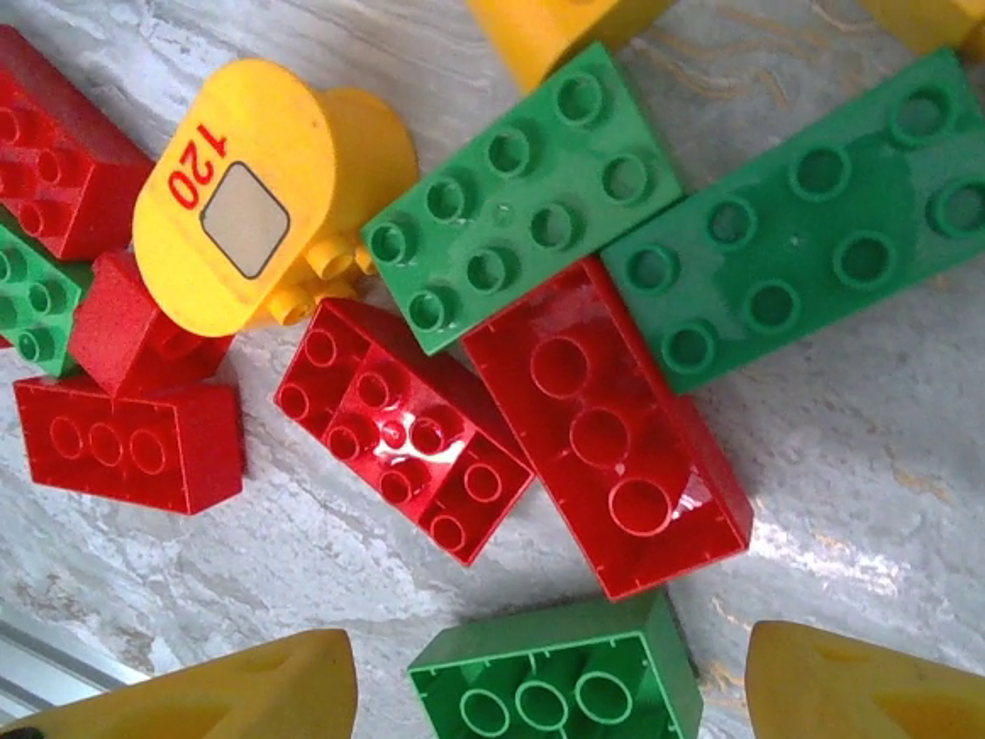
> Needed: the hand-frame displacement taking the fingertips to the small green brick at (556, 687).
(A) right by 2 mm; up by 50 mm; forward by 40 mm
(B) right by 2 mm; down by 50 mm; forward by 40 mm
(B)
